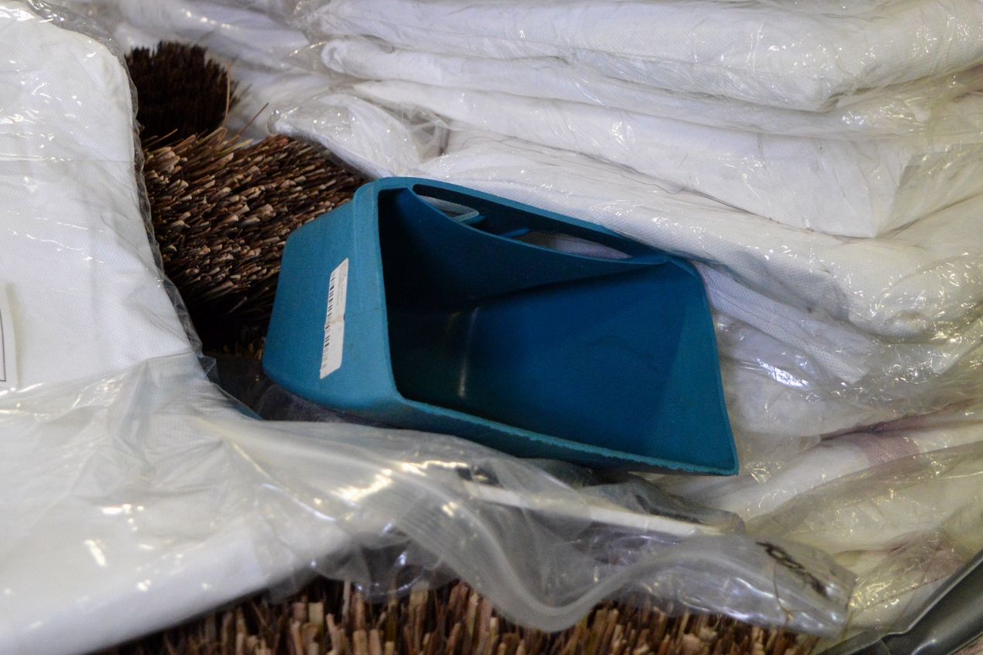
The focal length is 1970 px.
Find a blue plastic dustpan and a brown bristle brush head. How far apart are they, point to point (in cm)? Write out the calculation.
Blue plastic dustpan: pixel (500, 330), depth: about 78.1 cm
Brown bristle brush head: pixel (223, 195), depth: about 81.6 cm
Offset across the image: about 12.5 cm
Depth offset = 81.6 - 78.1 = 3.5 cm
Total distance = sqrt(offset across the image^2 + depth offset^2) = sqrt(12.5^2 + 3.5^2) = 13.0 cm
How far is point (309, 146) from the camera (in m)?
0.876
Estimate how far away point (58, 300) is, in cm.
69.7
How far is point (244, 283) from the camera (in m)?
0.812
